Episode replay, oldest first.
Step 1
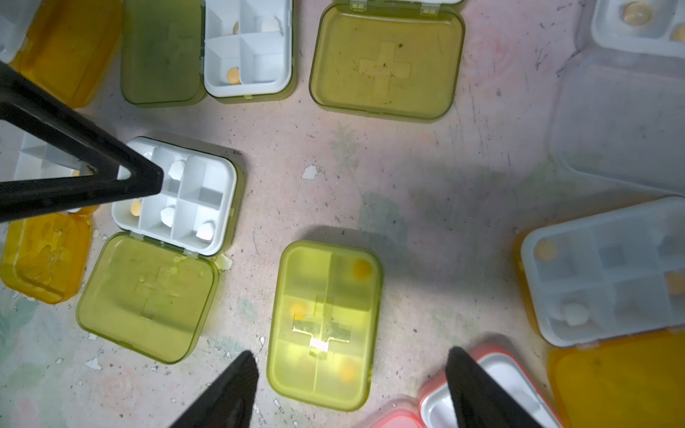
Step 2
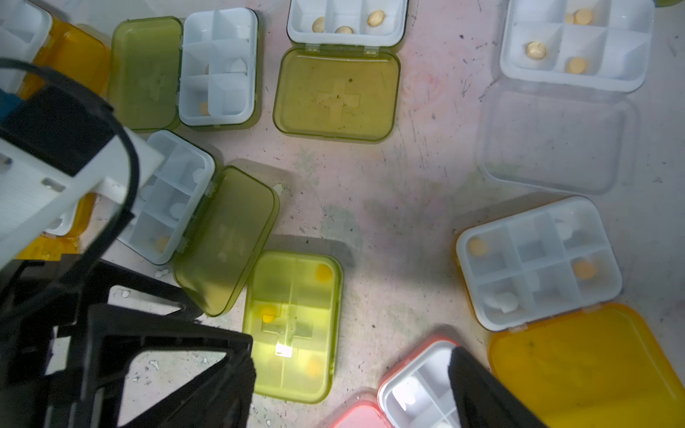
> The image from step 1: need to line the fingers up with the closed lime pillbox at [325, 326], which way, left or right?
Left.
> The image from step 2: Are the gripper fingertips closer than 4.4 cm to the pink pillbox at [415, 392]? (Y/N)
N.
